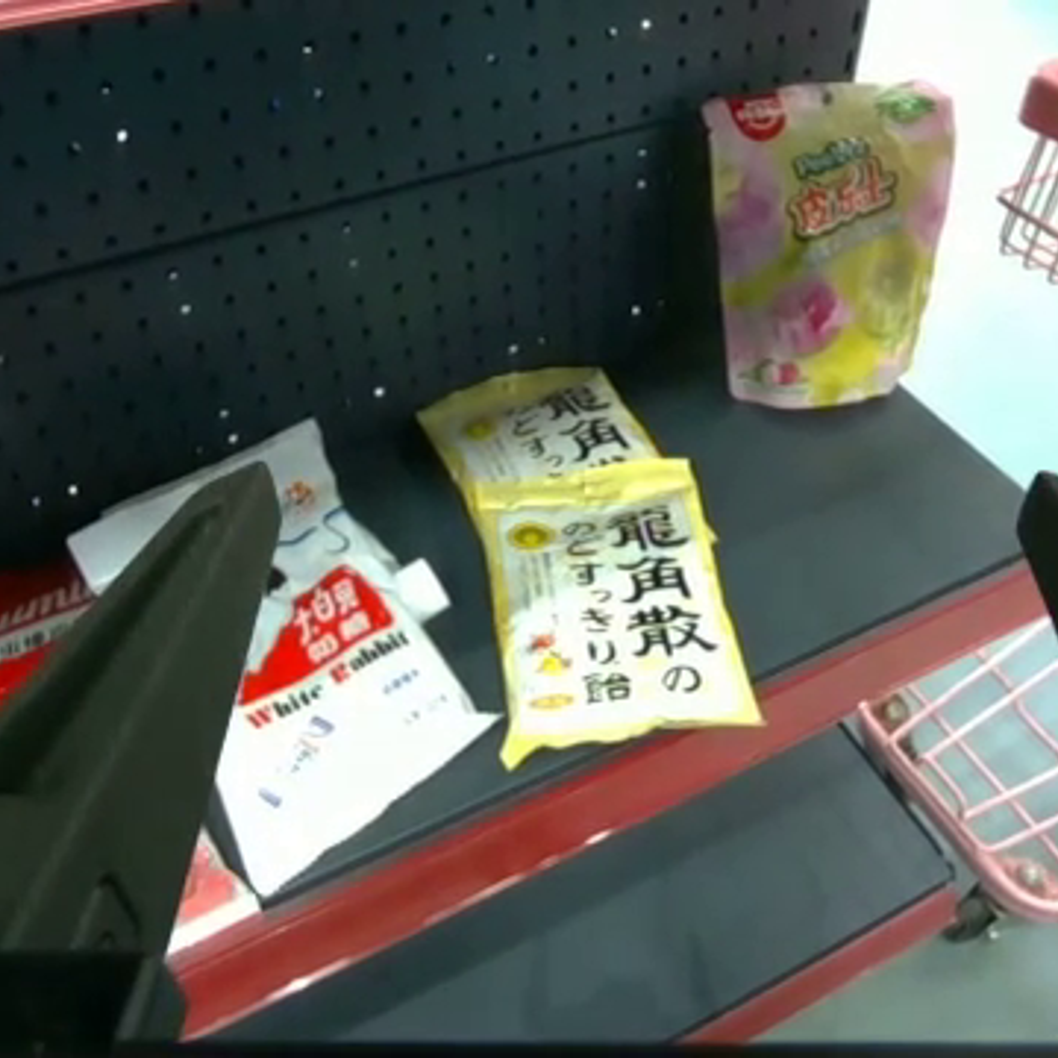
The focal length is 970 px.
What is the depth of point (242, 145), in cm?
50.0
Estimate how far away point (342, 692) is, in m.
0.476
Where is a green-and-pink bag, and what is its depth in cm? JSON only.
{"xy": [827, 236], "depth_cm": 61.3}
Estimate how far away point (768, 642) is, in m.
0.539
